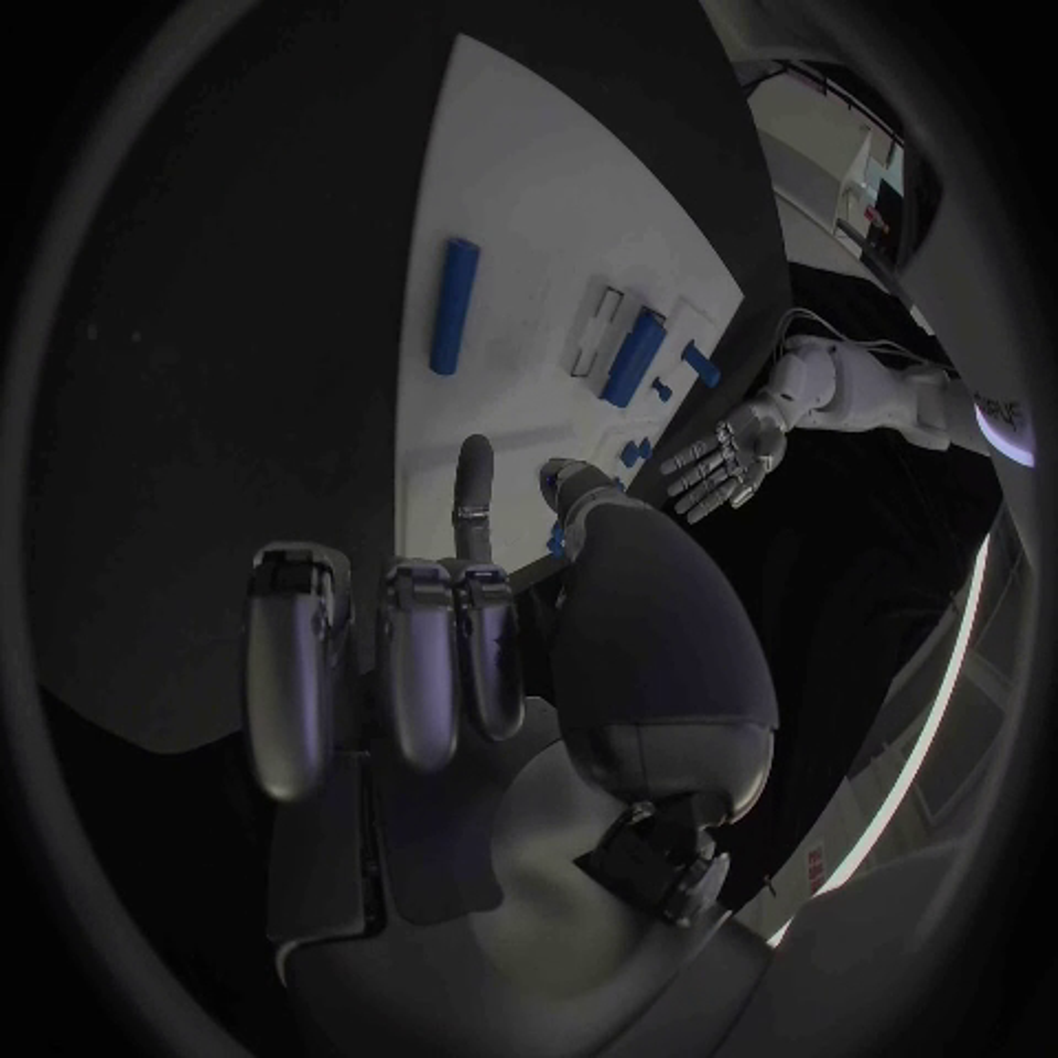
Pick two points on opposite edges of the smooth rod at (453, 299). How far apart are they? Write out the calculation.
Real size: about 5.0 cm
Edge pixels: (441, 373), (464, 238)
Apparent size = sqrt((464 - 441)^2 + (373 - 238)^2) = 137 px
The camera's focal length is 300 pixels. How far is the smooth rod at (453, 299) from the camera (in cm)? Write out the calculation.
Distance from the camera = focal length * real size / apparent size = 300 * 5.0 / 137 = 10.9 cm
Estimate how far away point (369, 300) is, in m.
0.10
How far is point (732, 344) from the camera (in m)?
0.36
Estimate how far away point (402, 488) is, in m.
0.19
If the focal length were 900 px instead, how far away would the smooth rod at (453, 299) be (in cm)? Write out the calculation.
Distance from the camera = focal length * real size / apparent size = 900 * 5.0 / 137 = 32.8 cm
